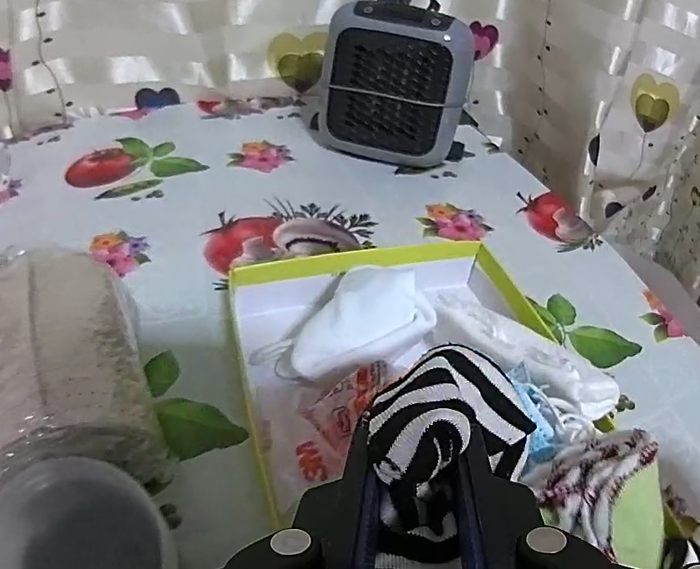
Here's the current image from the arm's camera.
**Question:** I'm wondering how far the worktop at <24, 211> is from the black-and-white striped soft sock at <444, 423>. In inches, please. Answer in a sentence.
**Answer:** A straight line from the black-and-white striped soft sock at <444, 423> to the worktop at <24, 211> would be 15.1 in long.

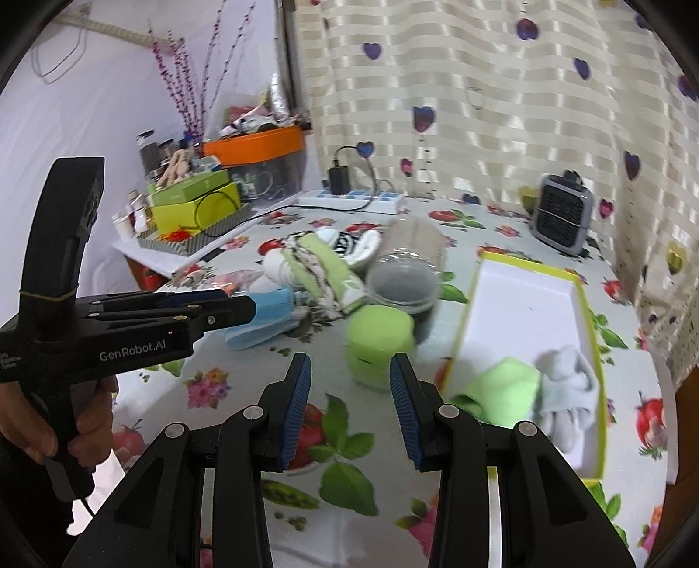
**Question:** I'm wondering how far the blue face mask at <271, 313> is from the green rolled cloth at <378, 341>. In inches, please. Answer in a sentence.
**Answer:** A straight line from the green rolled cloth at <378, 341> to the blue face mask at <271, 313> would be 5.5 in long.

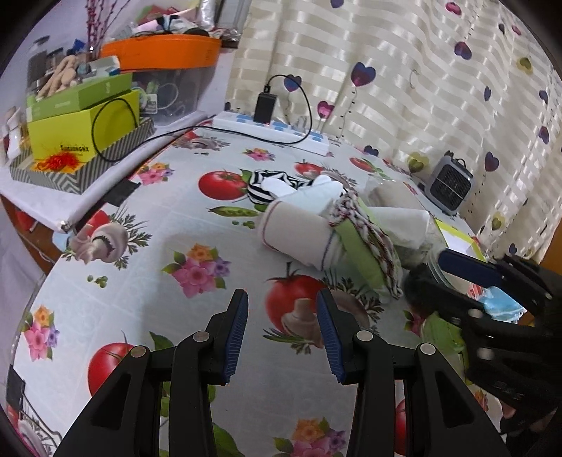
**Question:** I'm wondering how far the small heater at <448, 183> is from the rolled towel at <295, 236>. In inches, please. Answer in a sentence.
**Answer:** A straight line from the rolled towel at <295, 236> to the small heater at <448, 183> would be 19.3 in long.

